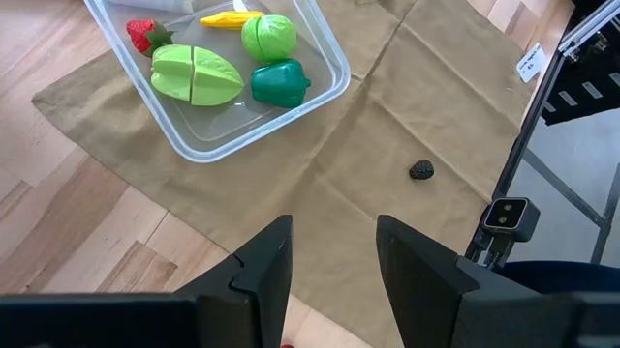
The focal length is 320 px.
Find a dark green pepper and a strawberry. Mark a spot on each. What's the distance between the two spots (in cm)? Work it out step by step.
Dark green pepper: at (281, 83), depth ~ 29.5 cm
Strawberry: at (149, 35), depth ~ 26.7 cm
Offset across the image ~ 11.6 cm
Depth offset = 29.5 - 26.7 = 2.8 cm
Distance = sqrt(offset across the image**2 + depth offset**2) = sqrt(11.6**2 + 2.8**2) = 11.9 cm
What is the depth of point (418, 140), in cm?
38.3
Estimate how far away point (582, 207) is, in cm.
167.4
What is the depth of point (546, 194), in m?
1.59
